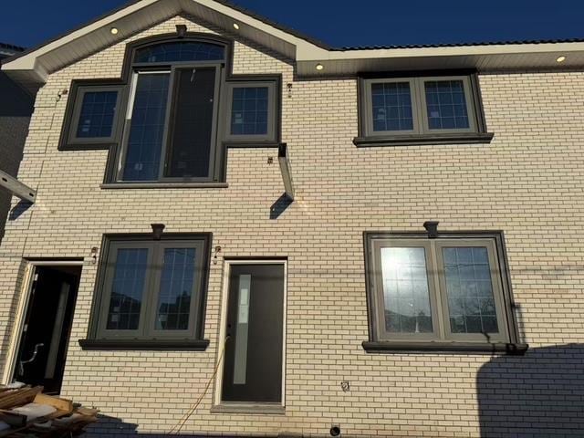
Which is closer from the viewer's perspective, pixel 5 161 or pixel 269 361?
pixel 269 361

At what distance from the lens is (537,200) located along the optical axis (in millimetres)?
6137

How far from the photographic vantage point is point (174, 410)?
551 cm

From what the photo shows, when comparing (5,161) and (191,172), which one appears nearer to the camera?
(191,172)

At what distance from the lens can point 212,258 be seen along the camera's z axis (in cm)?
618

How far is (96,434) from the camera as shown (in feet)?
17.8

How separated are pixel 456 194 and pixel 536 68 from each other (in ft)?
8.92

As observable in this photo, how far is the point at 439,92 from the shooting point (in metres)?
6.98

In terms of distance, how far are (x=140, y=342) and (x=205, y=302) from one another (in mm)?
1021

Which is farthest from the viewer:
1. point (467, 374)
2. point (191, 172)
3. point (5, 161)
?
point (5, 161)

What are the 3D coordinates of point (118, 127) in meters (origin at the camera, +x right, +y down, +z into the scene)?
(-2.89, -1.53, 7.03)

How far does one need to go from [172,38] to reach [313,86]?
2.77 m

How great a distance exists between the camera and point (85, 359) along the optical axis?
584cm

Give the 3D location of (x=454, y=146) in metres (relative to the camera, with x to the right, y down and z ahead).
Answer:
(2.52, -1.12, 6.53)

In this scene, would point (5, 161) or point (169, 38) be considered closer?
point (169, 38)

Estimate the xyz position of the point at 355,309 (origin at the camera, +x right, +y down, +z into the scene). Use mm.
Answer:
(876, 1254, 5828)

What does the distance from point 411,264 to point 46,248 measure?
214 inches

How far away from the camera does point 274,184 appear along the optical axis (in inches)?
257

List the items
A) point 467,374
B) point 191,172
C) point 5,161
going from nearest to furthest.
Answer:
point 467,374 → point 191,172 → point 5,161

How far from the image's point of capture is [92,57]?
7.63m

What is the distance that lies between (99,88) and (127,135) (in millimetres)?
1112

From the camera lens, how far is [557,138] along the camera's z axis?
21.2 ft

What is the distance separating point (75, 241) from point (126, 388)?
234 cm
